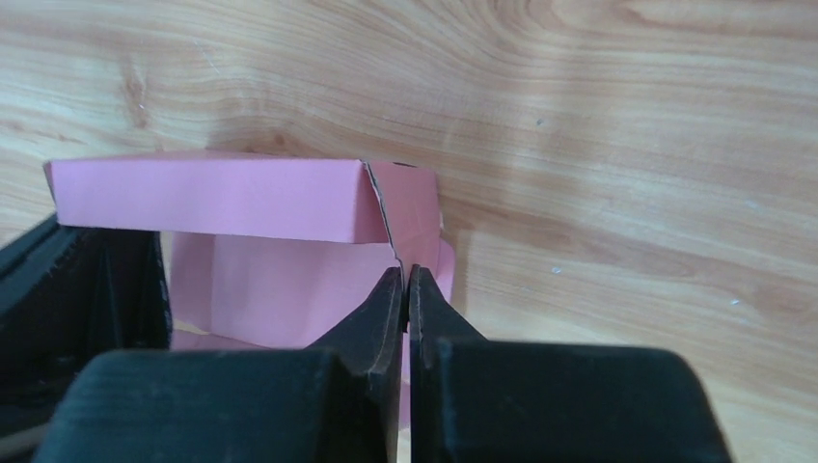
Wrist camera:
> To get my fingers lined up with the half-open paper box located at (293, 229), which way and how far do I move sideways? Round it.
3 centimeters left
